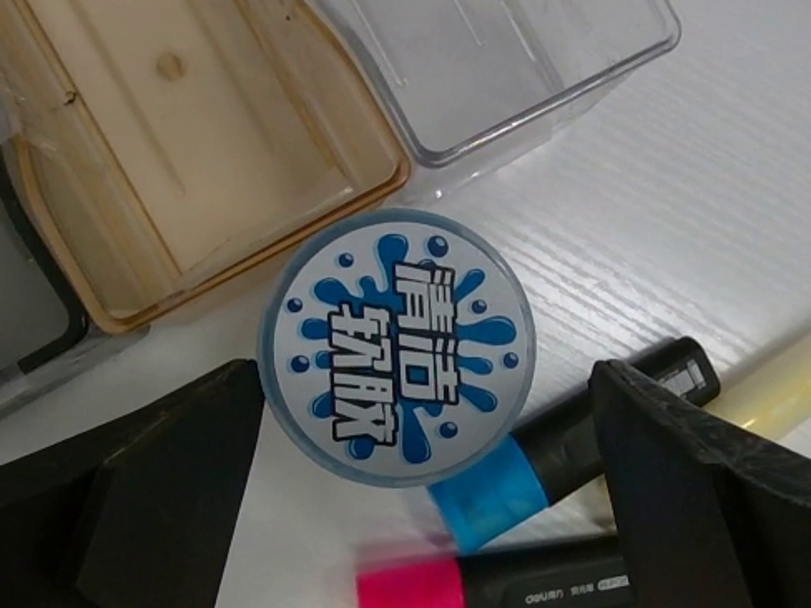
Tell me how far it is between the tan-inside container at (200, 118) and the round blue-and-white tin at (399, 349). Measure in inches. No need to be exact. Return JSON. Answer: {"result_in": 5}
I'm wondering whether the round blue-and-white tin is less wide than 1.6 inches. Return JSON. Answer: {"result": false}
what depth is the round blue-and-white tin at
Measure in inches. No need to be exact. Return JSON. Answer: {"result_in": 6}
